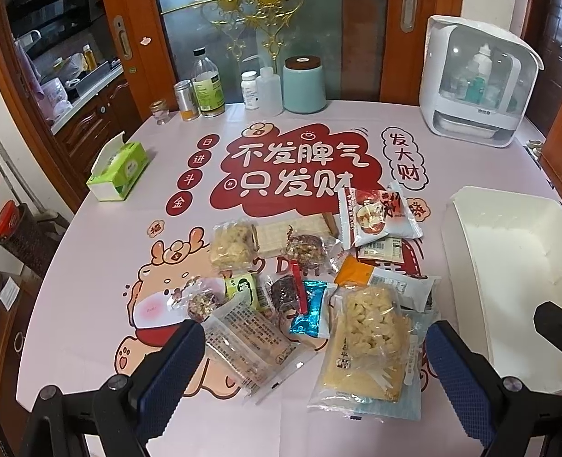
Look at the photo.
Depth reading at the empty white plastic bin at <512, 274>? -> ~12.9 in
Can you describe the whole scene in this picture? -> A pale table with red Chinese lettering and cartoon drawings holds a pile of assorted packaged snacks in its middle. Bottles, a canister and a tissue box stand toward the far side, with white containers on the right. Dark gripper parts reach in from the bottom of the view, and wood-framed doors and a counter are visible behind the table.
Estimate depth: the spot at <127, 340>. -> ~13.6 in
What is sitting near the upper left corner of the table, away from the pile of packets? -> It is a green tissue box with a white tissue sticking out of the top.
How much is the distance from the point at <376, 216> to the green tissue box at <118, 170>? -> ~19.5 in
